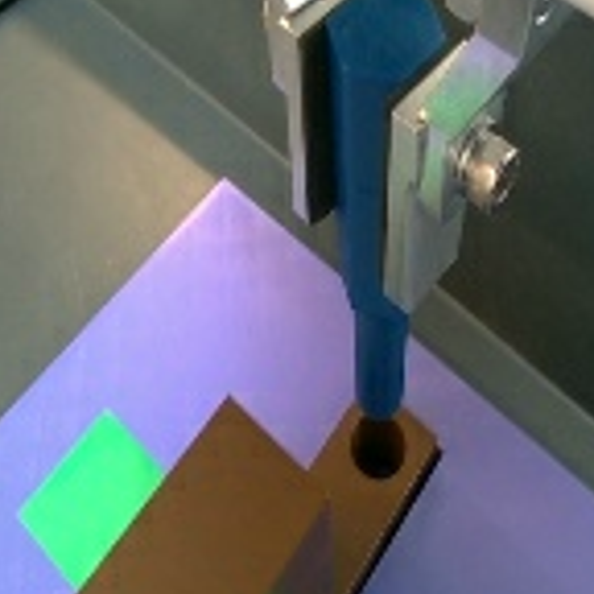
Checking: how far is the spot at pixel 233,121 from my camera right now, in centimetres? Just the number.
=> 38.3
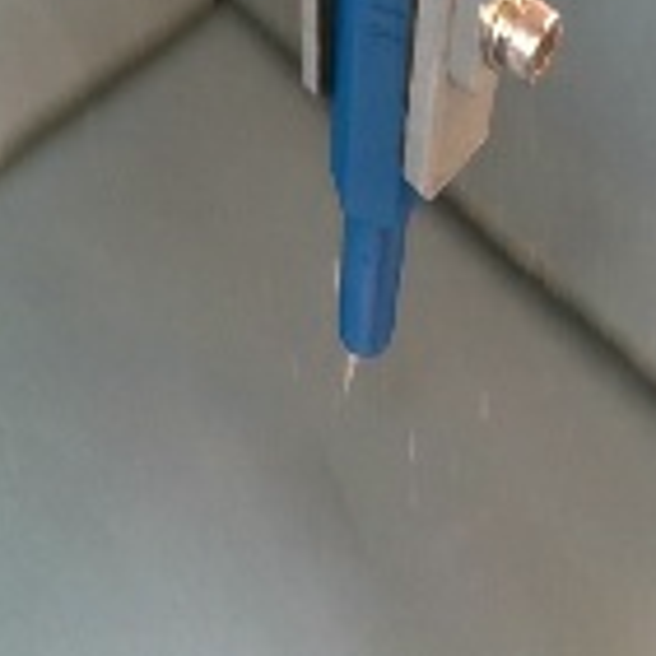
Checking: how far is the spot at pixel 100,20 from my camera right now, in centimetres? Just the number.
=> 29.3
